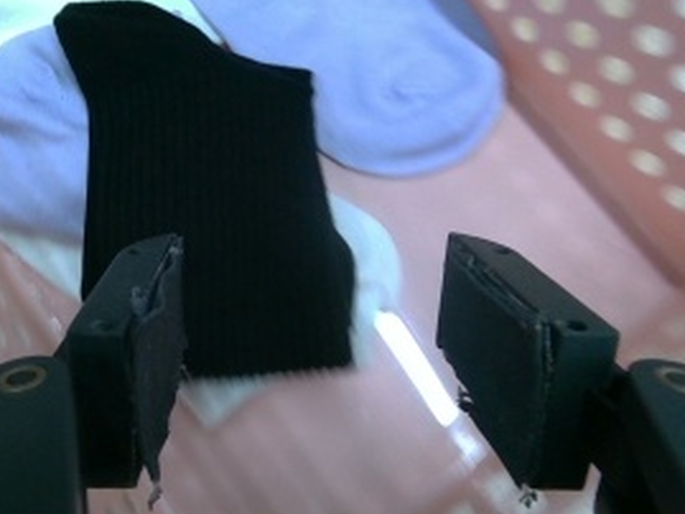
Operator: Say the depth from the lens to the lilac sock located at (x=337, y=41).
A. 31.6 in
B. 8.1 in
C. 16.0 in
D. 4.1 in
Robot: B
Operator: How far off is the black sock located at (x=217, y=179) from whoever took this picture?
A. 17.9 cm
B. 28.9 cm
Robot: A
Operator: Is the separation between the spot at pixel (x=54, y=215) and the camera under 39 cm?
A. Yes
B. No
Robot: A
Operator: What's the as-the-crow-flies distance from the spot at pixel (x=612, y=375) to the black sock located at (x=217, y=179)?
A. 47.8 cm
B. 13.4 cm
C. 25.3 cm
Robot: B
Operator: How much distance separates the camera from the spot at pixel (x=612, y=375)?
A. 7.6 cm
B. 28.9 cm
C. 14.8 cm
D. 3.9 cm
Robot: A
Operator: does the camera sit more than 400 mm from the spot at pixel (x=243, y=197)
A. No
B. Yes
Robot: A
